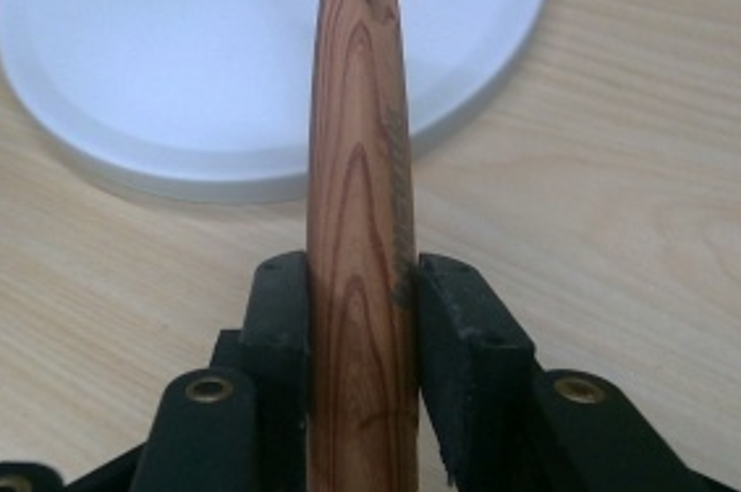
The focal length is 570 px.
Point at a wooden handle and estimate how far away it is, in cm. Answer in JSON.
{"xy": [362, 433], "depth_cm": 8.2}
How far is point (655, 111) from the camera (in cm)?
18.0
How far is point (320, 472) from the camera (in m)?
0.081
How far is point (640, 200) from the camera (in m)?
0.168
